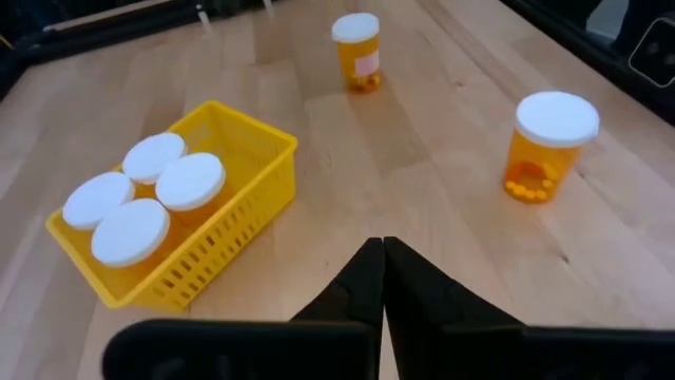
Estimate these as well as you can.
**Question:** Which direction word would guide someone correctly about where the white cap at pixel (103, 193) is relative to the pill bottle at pixel (559, 117), right or left? Return JSON.
**Answer:** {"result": "left"}

**Question:** To crop this photo so the pill bottle at pixel (559, 117) is cut out but the white cap at pixel (103, 193) stays in, which side should be trimmed: left or right? Return JSON.
**Answer:** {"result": "right"}

